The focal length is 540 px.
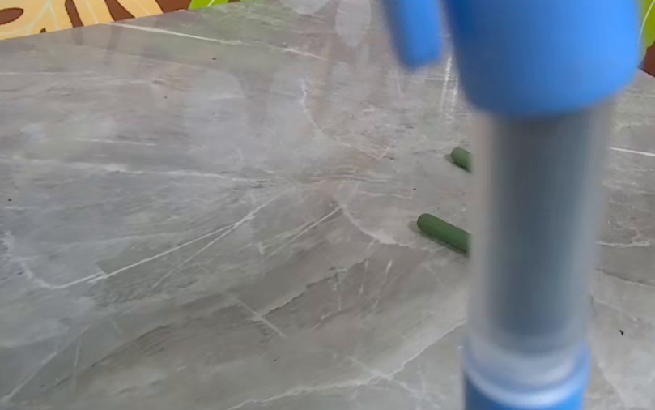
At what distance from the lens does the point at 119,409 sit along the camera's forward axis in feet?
1.05

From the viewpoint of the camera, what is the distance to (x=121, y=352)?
34.4 cm

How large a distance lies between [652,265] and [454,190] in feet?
0.56

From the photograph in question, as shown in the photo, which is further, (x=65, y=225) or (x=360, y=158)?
(x=360, y=158)

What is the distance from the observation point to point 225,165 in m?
0.46

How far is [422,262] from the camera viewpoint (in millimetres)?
385

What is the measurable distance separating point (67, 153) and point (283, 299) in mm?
202

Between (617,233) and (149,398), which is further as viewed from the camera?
(617,233)

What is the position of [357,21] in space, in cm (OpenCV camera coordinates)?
(3.9, -20.5, 66.1)

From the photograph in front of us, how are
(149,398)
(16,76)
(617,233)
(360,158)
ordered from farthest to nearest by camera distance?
1. (16,76)
2. (360,158)
3. (617,233)
4. (149,398)

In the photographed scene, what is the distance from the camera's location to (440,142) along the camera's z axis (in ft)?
1.61

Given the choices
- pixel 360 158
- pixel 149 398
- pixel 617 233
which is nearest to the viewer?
pixel 149 398

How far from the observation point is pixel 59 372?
1.107 feet

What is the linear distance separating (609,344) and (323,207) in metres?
0.22

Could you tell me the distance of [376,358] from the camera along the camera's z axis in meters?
0.33

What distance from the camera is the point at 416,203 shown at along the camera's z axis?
0.43m

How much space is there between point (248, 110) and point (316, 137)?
0.07 metres

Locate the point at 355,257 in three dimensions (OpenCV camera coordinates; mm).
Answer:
(23, 33, 390)

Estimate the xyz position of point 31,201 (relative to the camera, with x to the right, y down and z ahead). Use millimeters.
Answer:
(-178, -5, 430)

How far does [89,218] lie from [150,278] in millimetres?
67

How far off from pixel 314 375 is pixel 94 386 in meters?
0.10

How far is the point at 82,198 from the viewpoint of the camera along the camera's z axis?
43.2 centimetres
